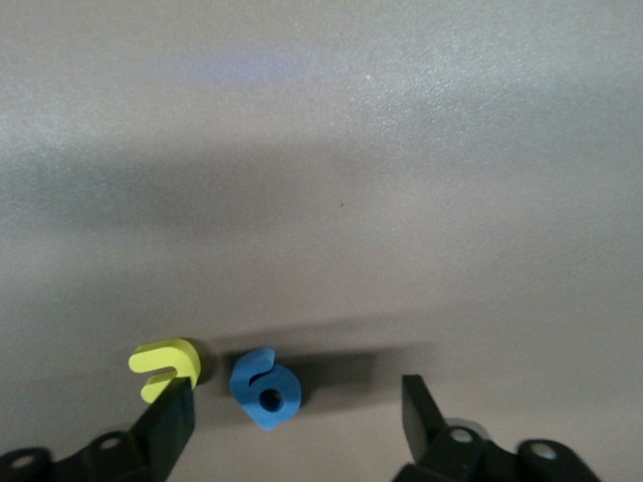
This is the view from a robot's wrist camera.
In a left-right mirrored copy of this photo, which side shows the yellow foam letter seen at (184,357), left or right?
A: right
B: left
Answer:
A
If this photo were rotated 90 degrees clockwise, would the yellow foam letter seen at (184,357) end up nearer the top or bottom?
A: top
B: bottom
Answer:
A
